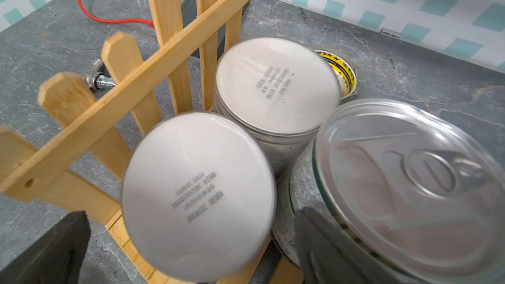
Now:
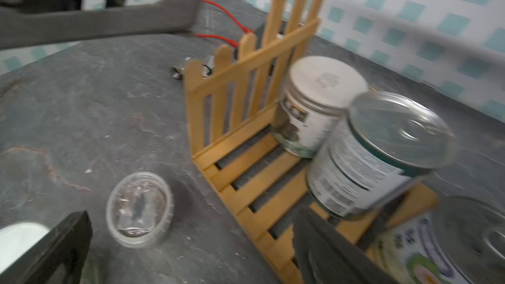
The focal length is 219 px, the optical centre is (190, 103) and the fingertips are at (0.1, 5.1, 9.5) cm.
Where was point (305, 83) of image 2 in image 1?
[241, 97]
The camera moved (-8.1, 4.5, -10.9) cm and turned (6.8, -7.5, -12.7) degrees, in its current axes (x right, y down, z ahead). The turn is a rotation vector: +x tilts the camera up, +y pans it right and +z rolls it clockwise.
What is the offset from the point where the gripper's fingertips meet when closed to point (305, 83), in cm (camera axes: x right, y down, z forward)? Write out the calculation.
Match in image 1: (241, 97)
Lens distortion: small
Corrected for the turn = (241, 97) rotated by (-6.8, 7.5, 12.7) degrees = (270, 138)
Shift in y = 138 - 83 = 55 px
Pixels from centre = 138 - 103 = 35 px
Depth = (focal length * move down - pixels from centre * move ahead) / shift = (219 * 4.5 - 35 * (-10.9)) / 55 = (985.5 - (-381.5)) / 55 = 1367 / 55 = 24.9 cm
Right of the camera ~ 13.1 cm
Down from the camera ~ -2.0 cm
Offset = (right, down, depth) - fingertips = (13.1, -2.0, 24.9) - (0.1, 5.1, 9.5) = (13.0, -7.1, 15.4) cm
Between the fingers? no
